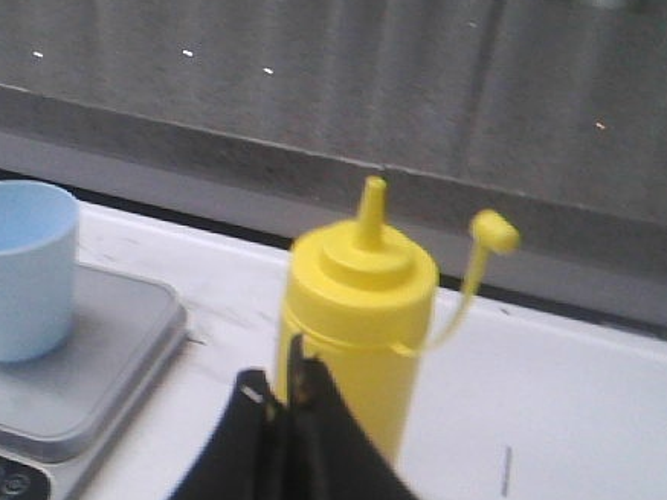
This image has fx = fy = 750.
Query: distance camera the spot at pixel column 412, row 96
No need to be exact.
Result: The spot at pixel column 412, row 96 lies at roughly 66 cm from the camera.
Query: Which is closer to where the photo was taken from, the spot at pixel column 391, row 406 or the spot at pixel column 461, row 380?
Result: Depth-wise, of the spot at pixel column 391, row 406 and the spot at pixel column 461, row 380, the nearer is the spot at pixel column 391, row 406.
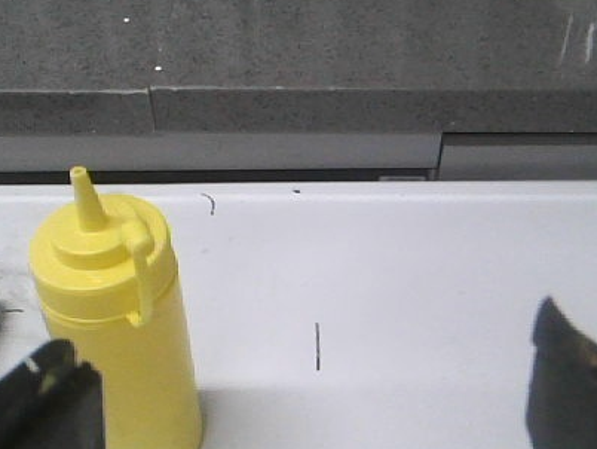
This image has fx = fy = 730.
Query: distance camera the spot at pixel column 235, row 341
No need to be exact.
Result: The spot at pixel column 235, row 341 lies at roughly 48 cm from the camera.
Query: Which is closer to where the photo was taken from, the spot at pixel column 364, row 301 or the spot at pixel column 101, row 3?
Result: Depth-wise, of the spot at pixel column 364, row 301 and the spot at pixel column 101, row 3, the nearer is the spot at pixel column 364, row 301.
